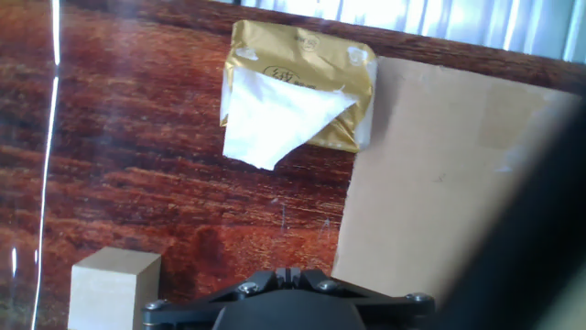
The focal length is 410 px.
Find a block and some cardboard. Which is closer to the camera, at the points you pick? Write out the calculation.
Block: at (114, 276), depth ~ 35.3 cm
Cardboard: at (462, 124), depth ~ 39.2 cm
Comparison: 35.3 < 39.2
Answer: block
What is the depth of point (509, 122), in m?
0.392
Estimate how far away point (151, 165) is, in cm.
40.4
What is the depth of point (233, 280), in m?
0.412
